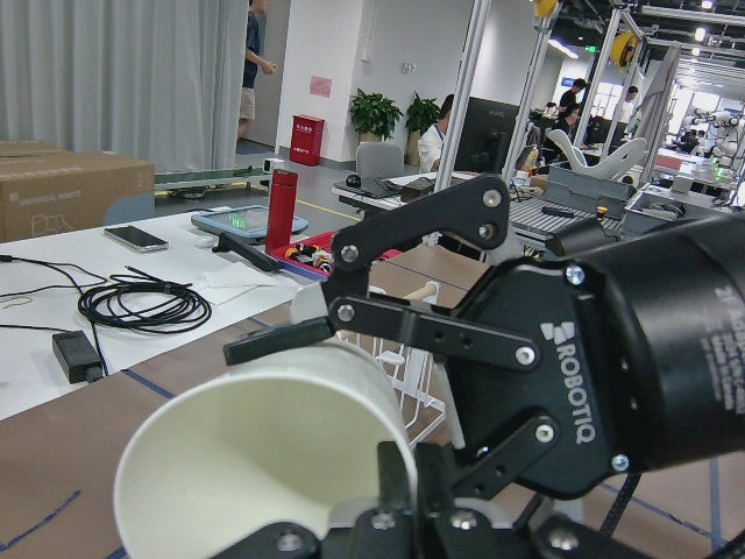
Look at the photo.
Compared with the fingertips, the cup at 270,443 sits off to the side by 5.3 cm left.
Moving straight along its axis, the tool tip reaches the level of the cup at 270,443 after 4.5 cm.
